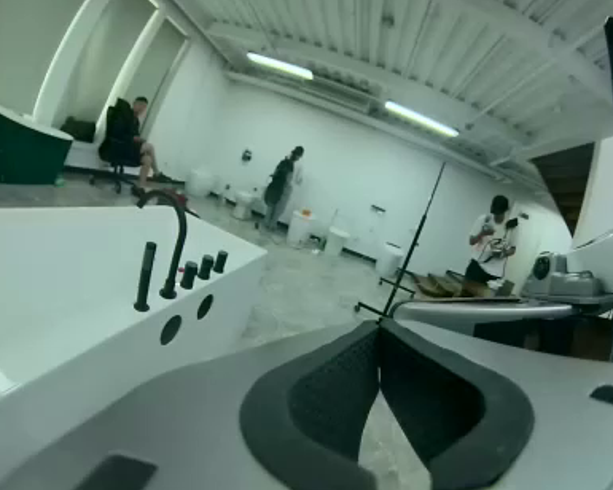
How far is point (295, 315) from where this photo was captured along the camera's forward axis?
2.094 metres

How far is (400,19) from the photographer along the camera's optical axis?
1620 millimetres

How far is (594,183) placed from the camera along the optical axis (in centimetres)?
125.0

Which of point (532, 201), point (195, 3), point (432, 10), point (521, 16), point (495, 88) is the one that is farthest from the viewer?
point (532, 201)

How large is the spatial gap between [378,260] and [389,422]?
10.953 ft

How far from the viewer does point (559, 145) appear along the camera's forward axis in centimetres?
174.9

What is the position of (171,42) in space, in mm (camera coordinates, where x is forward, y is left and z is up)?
(3095, 2501, 3174)

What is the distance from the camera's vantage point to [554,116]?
5.280ft

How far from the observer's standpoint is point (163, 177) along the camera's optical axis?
3.541 m

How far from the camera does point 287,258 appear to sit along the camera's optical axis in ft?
11.284

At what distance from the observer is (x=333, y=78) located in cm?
357.2

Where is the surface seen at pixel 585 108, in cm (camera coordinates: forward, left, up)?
(117.1, -285.4, 133.1)

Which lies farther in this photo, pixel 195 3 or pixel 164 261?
pixel 195 3

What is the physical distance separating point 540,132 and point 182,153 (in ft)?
20.828

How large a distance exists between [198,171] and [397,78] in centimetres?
396.4

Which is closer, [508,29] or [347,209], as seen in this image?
[508,29]

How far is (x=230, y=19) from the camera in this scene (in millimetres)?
2888

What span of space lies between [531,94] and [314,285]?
337.0cm

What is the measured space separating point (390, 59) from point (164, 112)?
12.759 ft

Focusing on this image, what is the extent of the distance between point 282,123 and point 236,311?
169.02 inches

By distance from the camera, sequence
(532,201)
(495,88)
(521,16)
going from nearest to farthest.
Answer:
1. (521,16)
2. (495,88)
3. (532,201)

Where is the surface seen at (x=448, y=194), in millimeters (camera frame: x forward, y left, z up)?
(4150, -2789, 943)

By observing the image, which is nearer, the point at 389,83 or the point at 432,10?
the point at 432,10
